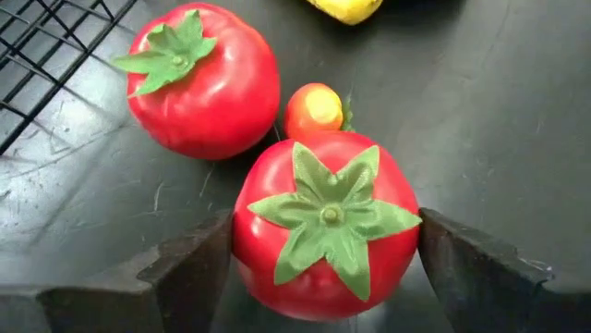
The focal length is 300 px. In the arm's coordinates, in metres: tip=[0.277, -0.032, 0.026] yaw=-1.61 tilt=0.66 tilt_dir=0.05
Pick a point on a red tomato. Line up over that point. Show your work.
Red tomato: pixel (321, 225)
Going straight down, the gripper lands at: (325, 221)
Error right in the picture: about -0.002 m
Error up in the picture: about -0.004 m
Picture right, in the arm's axes = (cos(yaw), sin(yaw)) = (cos(-1.61), sin(-1.61)) = (-0.039, -0.999)
Picture up, in the arm's axes = (-sin(yaw), cos(yaw)) = (0.999, -0.039)
Move = error right * picture right + error up * picture up = -0.002 * (-0.039, -0.999) + (-0.004) * (0.999, -0.039) = (-0.004, 0.002) m
Goal = tip + move = (0.277, -0.032) + (-0.004, 0.002) = (0.273, -0.030) m
Distance to move = sqrt((-0.004)^2 + 0.002^2) = 0.004 m
Lined up before moving (within 0.02 m)? 0.004 < 0.02, so yes
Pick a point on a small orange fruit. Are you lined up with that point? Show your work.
Small orange fruit: pixel (311, 108)
Going straight down, the gripper lands at: (325, 221)
Error right in the picture: about -0.005 m
Error up in the picture: about 0.049 m
Picture right, in the arm's axes = (cos(yaw), sin(yaw)) = (cos(-1.61), sin(-1.61)) = (-0.039, -0.999)
Picture up, in the arm's axes = (-sin(yaw), cos(yaw)) = (0.999, -0.039)
Move = error right * picture right + error up * picture up = -0.005 * (-0.039, -0.999) + 0.049 * (0.999, -0.039) = (0.049, 0.003) m
Goal = tip + move = (0.277, -0.032) + (0.049, 0.003) = (0.326, -0.029) m
Distance to move = sqrt(0.049^2 + 0.003^2) = 0.049 m
Lined up (within 0.02 m)? 0.049 >= 0.02, so no
